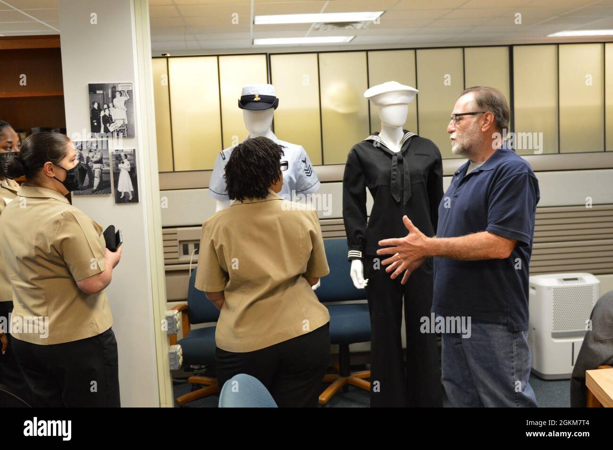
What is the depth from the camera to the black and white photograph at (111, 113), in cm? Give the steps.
Opposite edges: (111, 83), (111, 137)
Real span across the line of sight ≈ 28.3 cm
Span in the image = 137 - 83 = 54 px
Focal length ≈ 510 px
Distance from the camera = focal length * real span / span in the image = 510 * 28.3 / 54 = 267.3 cm
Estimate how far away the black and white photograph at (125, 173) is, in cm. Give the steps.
Opposite edges: (123, 149), (126, 203)
Real span across the line of sight ≈ 28.9 cm
Span in the image = sqrt((126 - 123)^2 + (203 - 149)^2) = 54 px
Distance from the camera = focal length * real span / span in the image = 510 * 28.9 / 54 = 272.9 cm
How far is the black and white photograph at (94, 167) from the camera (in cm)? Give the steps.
Opposite edges: (92, 139), (92, 194)
Real span across the line of sight ≈ 29.6 cm
Span in the image = 194 - 139 = 55 px
Distance from the camera = focal length * real span / span in the image = 510 * 29.6 / 55 = 274.5 cm
